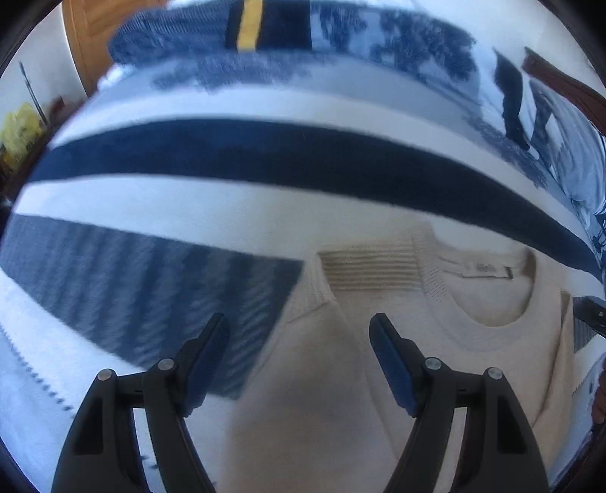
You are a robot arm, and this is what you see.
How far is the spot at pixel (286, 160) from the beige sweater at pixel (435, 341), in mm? 185
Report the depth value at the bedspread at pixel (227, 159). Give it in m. 0.188
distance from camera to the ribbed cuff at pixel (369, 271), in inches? 5.8
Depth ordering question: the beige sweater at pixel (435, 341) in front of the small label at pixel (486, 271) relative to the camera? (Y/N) Y
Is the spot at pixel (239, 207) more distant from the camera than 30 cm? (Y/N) N
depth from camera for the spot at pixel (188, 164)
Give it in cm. 18.4
